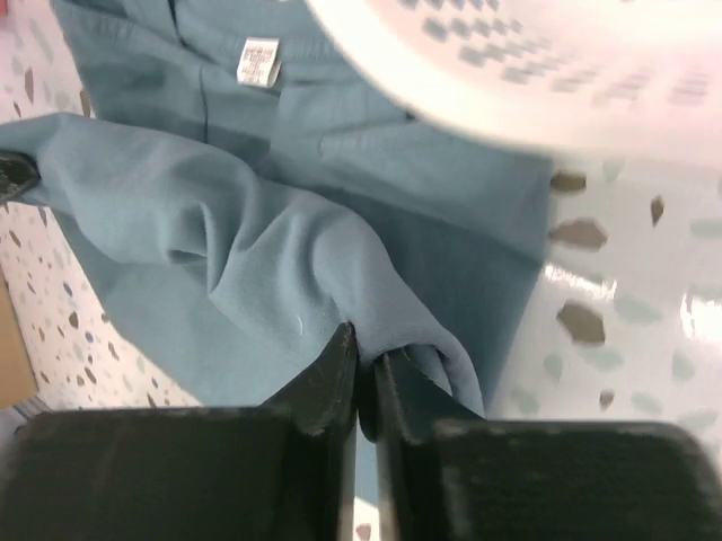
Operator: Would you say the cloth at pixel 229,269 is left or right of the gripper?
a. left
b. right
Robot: a
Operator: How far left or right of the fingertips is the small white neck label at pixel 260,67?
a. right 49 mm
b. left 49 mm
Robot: b
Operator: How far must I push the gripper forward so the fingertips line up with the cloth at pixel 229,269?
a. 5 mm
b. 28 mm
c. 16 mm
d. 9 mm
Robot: b
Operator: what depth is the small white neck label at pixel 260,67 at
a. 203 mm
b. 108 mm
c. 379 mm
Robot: a
